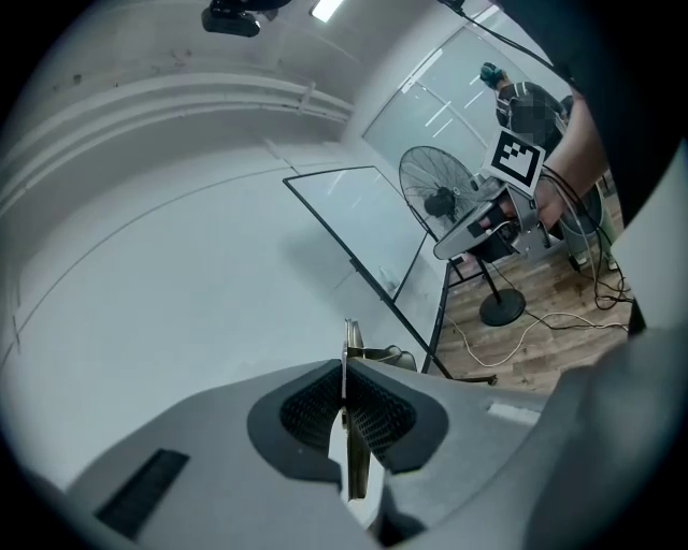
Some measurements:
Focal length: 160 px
So how far away from us is the point at (456, 328) in this picture? Reply in plain English.
Answer: 137.1 cm, roughly.
Find a fan and give the pixel. Answer none if you can't see it.
Answer: (435, 199)
Check if the point at (203, 295) is closer to camera than the point at (358, 197).
Answer: yes
